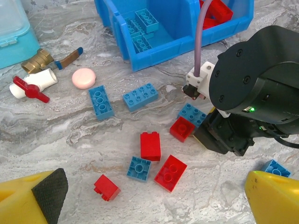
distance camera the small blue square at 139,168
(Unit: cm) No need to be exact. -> 29 centimeters
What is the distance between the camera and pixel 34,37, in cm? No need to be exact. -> 40 centimeters
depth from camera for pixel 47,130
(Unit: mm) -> 341 millimeters
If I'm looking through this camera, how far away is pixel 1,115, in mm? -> 355 millimeters
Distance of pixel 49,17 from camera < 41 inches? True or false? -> true
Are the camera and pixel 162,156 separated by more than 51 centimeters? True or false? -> false
